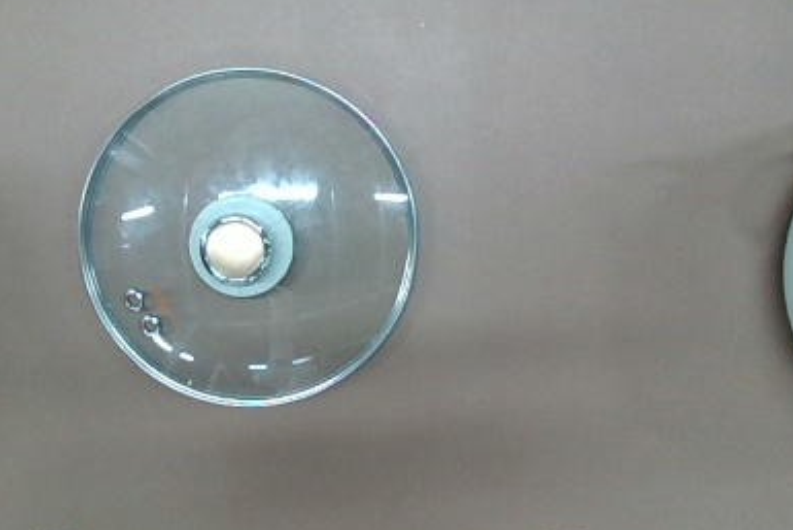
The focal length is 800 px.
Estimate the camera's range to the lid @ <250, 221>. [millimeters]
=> 520
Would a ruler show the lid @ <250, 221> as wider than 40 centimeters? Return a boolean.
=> false
